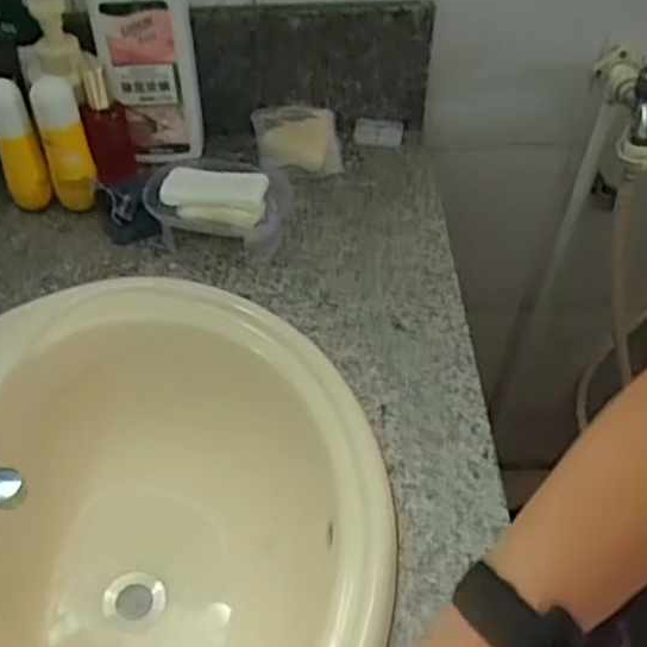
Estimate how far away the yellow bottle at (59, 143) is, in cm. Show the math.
Edges: (46, 74), (83, 211)
True size ~ 15.1 cm
Size in the image = sqrt((83 - 46)**2 + (211 - 74)**2) = 142 px
Focal length ~ 780 px
Distance = focal length * true size / size in the image = 780 * 15.1 / 142 = 82.9 cm
